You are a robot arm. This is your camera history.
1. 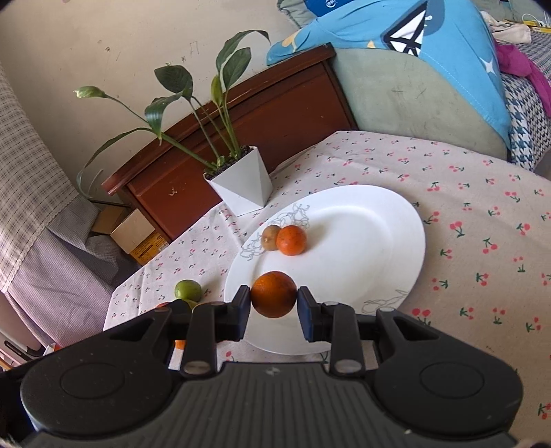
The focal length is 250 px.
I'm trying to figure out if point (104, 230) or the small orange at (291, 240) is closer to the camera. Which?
the small orange at (291, 240)
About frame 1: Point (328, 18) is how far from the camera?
342 mm
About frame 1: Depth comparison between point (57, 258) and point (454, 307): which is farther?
point (57, 258)
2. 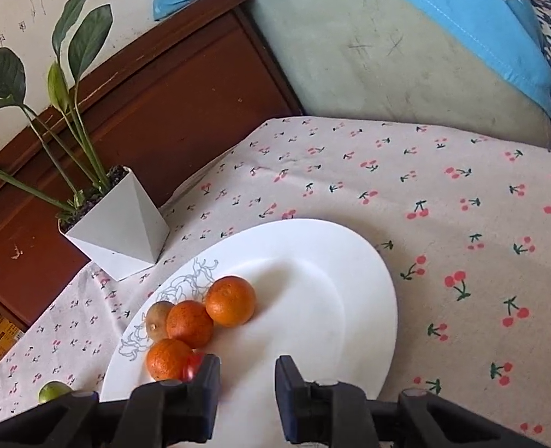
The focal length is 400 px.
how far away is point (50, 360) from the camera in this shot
347 mm
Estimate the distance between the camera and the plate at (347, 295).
222 mm
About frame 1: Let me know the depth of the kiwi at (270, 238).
279 mm
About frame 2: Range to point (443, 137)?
293 mm
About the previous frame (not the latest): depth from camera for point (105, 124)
660 mm
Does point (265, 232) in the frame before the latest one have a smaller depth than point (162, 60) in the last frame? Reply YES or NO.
YES
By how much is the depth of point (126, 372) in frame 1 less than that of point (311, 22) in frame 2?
351 mm
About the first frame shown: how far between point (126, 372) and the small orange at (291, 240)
215 mm
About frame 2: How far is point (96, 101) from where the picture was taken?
393 mm
